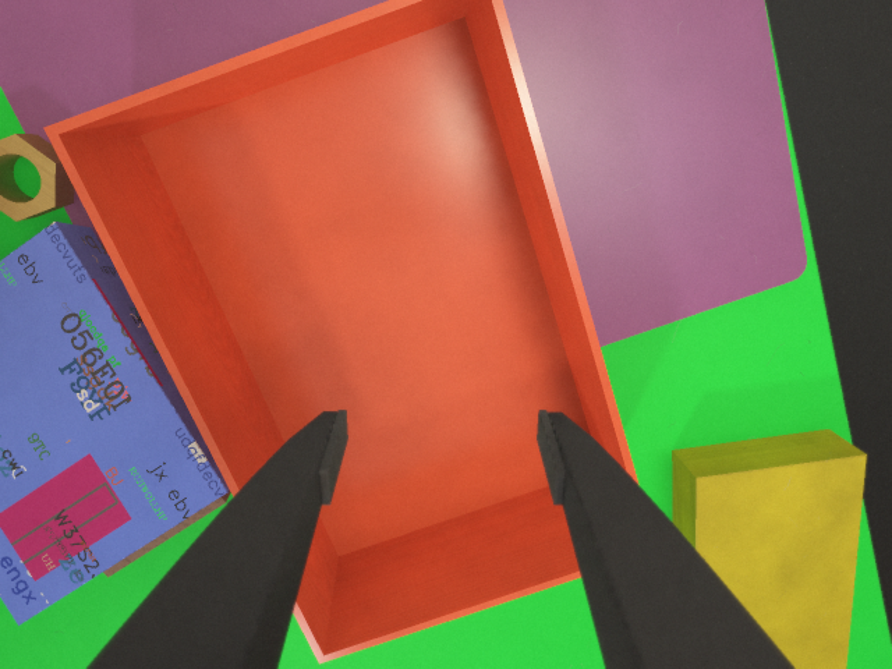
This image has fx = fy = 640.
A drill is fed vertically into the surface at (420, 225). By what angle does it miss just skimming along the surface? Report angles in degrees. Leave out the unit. 90
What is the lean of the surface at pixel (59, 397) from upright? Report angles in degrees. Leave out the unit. 73
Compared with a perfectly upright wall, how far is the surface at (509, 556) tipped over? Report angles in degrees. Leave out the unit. 0
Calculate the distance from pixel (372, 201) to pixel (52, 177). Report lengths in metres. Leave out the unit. 0.16
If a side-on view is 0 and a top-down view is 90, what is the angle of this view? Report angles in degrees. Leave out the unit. 72
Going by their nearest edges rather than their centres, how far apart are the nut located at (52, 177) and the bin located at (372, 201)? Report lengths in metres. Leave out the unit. 0.04
